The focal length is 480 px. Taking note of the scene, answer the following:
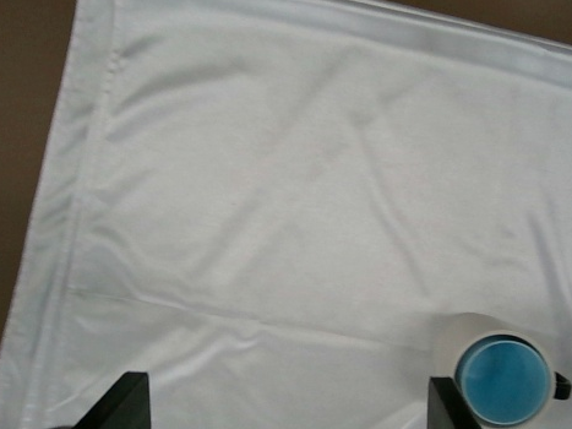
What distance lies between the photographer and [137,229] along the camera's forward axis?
521mm

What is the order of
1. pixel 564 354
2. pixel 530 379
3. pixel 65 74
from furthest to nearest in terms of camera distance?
pixel 65 74
pixel 564 354
pixel 530 379

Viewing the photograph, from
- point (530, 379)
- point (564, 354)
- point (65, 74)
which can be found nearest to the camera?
point (530, 379)

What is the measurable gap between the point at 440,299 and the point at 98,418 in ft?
1.401

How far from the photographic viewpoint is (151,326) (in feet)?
1.709

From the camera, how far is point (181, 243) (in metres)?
0.517

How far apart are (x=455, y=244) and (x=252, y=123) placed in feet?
0.818

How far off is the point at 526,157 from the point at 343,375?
0.301m

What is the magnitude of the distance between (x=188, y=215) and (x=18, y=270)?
7.73 inches

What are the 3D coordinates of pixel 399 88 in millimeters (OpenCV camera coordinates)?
(120, -132, 493)

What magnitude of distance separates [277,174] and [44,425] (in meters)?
0.374

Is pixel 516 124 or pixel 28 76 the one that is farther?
pixel 28 76

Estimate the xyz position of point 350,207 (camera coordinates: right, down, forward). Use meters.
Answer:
(0.069, -0.007, 0.500)

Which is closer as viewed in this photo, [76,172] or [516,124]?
[516,124]

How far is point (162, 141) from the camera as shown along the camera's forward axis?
51.7 centimetres

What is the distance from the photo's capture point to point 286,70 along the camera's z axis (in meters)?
0.504

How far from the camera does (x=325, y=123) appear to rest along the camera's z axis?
19.71 inches

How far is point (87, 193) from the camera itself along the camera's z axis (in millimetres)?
524

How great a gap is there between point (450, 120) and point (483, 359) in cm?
24.2

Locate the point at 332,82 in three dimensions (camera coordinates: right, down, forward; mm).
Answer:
(50, -139, 499)

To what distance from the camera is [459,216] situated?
19.26 inches

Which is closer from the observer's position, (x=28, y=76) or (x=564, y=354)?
(x=564, y=354)

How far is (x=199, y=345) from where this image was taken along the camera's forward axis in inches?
20.32
